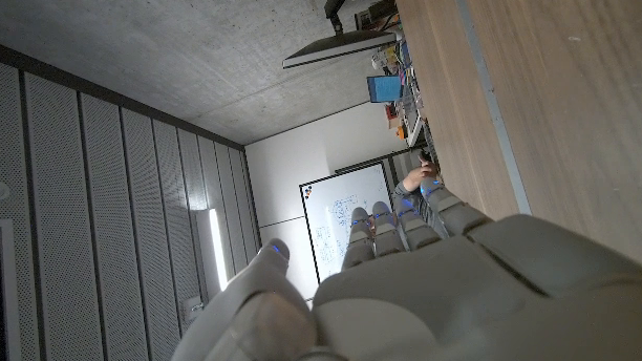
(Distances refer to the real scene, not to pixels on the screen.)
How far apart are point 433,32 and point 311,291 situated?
95.08 inches

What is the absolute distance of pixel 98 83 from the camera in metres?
1.376

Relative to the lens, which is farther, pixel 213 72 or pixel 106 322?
pixel 213 72

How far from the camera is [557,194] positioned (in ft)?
0.556

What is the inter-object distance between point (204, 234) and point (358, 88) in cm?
170.2

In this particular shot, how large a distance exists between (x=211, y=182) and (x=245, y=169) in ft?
1.877

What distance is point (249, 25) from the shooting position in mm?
1234

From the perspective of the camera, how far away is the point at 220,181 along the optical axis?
2.218 metres

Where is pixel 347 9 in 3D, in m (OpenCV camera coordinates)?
(0.141, -0.802, 1.240)

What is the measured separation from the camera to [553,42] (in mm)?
149

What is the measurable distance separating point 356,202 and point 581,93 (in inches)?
76.93

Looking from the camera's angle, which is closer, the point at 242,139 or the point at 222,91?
the point at 222,91

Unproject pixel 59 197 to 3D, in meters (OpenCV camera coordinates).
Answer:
(-1.241, 0.079, 1.140)

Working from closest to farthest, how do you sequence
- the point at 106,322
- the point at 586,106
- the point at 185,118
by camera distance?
1. the point at 586,106
2. the point at 106,322
3. the point at 185,118

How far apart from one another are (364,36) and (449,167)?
0.560 meters

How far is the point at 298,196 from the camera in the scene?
254.4 centimetres

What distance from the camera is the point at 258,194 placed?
2667 mm

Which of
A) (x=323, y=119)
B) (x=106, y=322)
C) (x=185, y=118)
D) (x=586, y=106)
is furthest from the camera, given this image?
(x=323, y=119)

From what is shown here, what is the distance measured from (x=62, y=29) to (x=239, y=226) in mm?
1658

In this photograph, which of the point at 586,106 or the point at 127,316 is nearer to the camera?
the point at 586,106

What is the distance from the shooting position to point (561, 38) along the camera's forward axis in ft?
0.469

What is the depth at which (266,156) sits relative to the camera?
8.769 feet

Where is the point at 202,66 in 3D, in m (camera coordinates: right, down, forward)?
(-0.692, -0.612, 1.428)
